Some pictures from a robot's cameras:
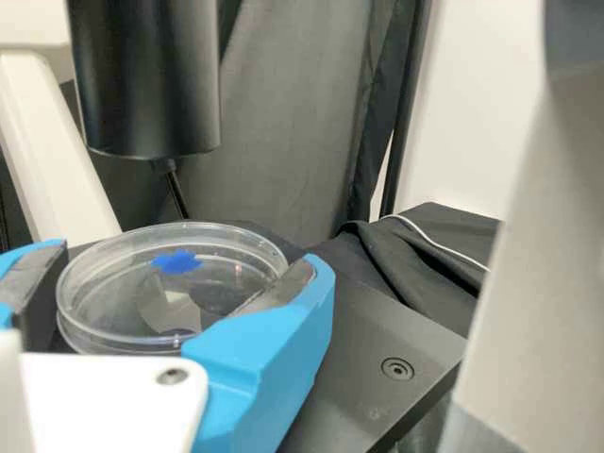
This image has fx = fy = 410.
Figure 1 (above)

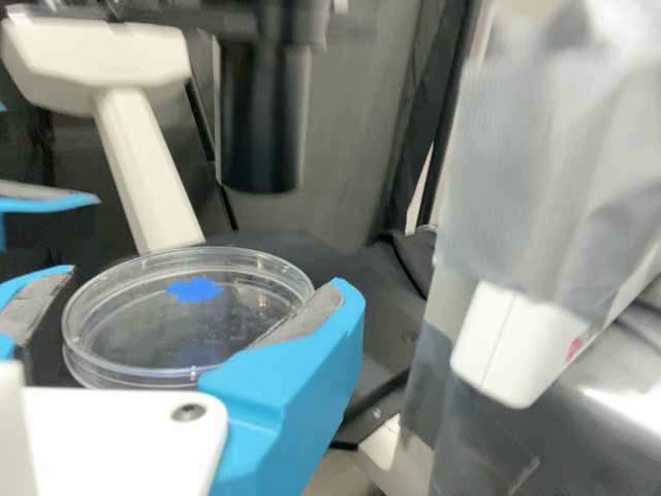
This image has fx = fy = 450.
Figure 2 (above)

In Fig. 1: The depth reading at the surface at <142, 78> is 122 mm.
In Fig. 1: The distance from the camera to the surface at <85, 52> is 121 mm.
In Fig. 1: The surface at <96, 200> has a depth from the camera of 255 mm.
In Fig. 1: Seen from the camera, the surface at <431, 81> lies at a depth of 823 mm.
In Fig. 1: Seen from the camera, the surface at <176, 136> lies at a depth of 130 mm.
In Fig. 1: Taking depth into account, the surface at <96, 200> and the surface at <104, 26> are 162 mm apart.
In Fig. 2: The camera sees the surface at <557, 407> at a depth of 110 mm.
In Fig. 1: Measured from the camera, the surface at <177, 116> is 129 mm away.
